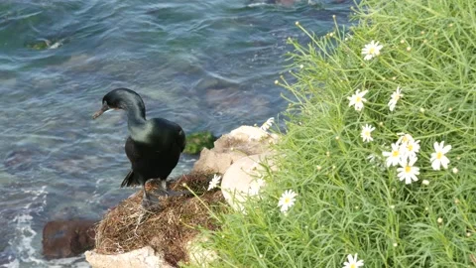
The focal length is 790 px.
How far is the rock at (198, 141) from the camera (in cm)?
932.0
